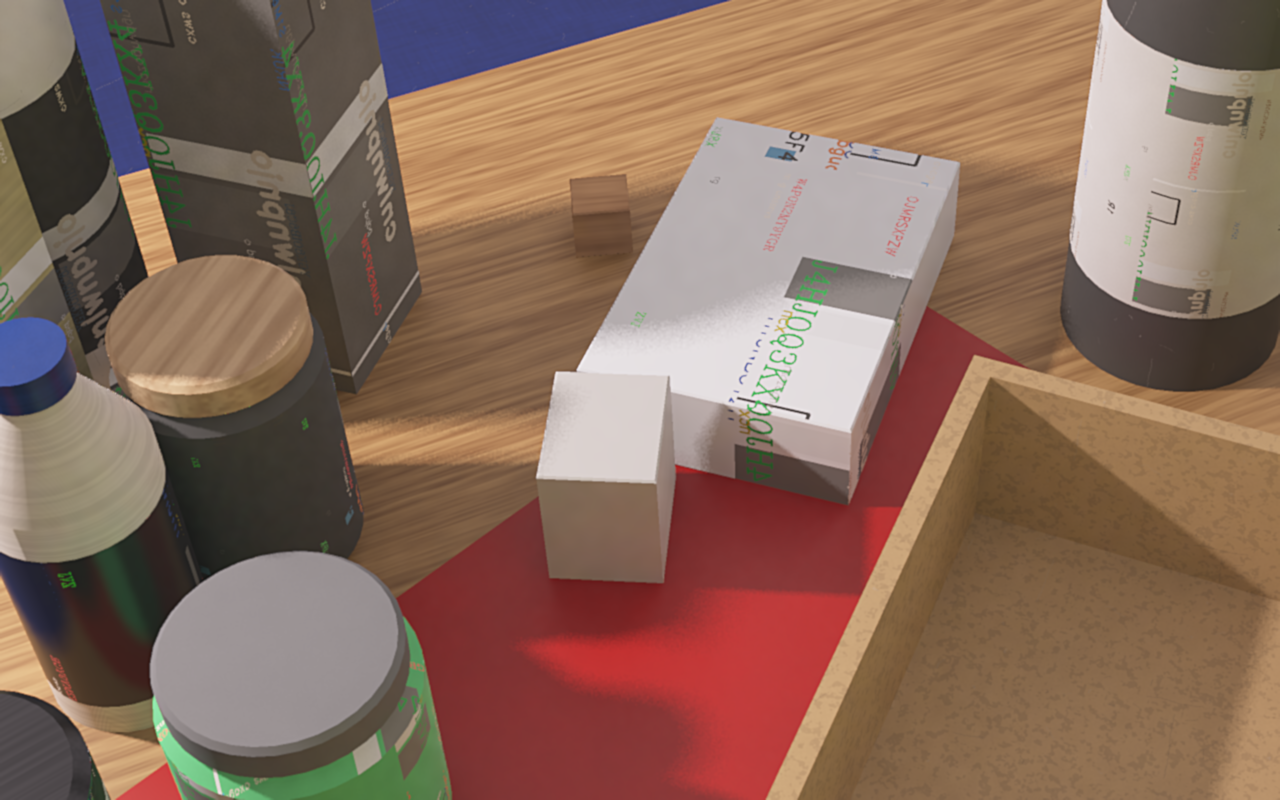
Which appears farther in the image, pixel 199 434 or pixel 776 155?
pixel 776 155

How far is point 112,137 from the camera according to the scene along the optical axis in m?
1.936

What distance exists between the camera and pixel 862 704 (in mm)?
613

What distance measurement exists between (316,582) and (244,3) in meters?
0.204

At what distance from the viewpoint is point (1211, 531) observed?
0.678 metres

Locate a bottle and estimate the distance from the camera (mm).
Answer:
(85, 530), 605 mm

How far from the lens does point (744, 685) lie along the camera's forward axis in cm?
67.8

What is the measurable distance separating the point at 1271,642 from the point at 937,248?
0.713 feet

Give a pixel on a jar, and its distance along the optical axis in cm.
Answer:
(239,409), 64.3 cm

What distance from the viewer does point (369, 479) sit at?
756mm

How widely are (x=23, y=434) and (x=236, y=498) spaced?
3.64 inches

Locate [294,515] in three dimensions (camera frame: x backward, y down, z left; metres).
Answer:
(-0.683, 0.041, 0.122)

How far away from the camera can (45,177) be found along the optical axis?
699 mm

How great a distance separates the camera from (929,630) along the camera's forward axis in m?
0.686

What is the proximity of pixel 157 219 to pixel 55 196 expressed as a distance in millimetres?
168

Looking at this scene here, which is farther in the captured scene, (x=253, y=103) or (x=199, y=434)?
(x=253, y=103)

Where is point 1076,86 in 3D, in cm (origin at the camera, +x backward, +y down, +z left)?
(-90.9, -14.7, -20.5)

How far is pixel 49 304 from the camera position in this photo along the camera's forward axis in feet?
2.212

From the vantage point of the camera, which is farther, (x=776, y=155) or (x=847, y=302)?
(x=776, y=155)
